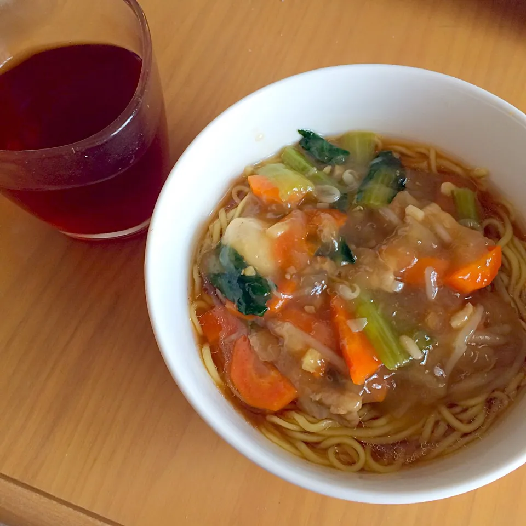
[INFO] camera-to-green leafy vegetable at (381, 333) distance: 34.6 centimeters
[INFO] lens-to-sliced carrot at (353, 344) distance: 34.4 centimeters
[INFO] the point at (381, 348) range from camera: 34.4 centimeters
